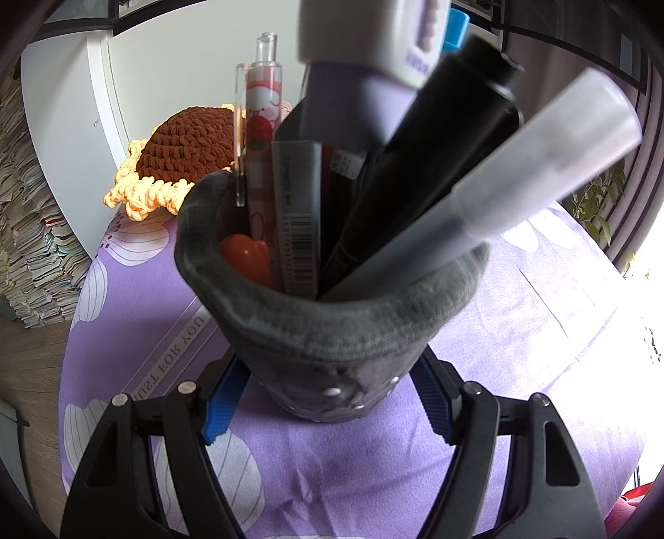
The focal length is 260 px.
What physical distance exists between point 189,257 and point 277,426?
96 mm

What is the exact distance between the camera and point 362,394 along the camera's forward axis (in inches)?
2.39

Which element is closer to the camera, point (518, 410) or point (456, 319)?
point (518, 410)

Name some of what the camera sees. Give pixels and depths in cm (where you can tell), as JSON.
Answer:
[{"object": "grey felt pen holder", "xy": [332, 327], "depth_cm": 3.6}, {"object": "barcoded ruler", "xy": [299, 219], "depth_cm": 5.7}, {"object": "black marker", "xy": [419, 165]}, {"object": "pink strawberry pen", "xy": [261, 137], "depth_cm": 5.6}, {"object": "frosted pen", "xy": [498, 199]}]

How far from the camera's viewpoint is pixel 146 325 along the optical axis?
5.28 inches

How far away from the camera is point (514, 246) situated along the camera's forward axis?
18.9cm

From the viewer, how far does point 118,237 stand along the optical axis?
0.19 metres

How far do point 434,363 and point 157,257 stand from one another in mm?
210

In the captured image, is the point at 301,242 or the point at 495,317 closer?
the point at 301,242

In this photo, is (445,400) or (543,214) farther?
(543,214)

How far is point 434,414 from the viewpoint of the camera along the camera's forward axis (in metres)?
0.07

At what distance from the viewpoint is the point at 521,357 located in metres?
0.12

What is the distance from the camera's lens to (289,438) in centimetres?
9.8

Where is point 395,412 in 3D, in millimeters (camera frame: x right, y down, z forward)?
(30, 69, 107)

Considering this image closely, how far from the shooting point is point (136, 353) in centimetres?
12.0

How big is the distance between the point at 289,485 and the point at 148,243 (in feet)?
0.72

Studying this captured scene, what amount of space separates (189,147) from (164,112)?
1.295ft

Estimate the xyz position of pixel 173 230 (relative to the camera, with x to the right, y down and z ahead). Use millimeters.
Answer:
(-146, -37, 198)
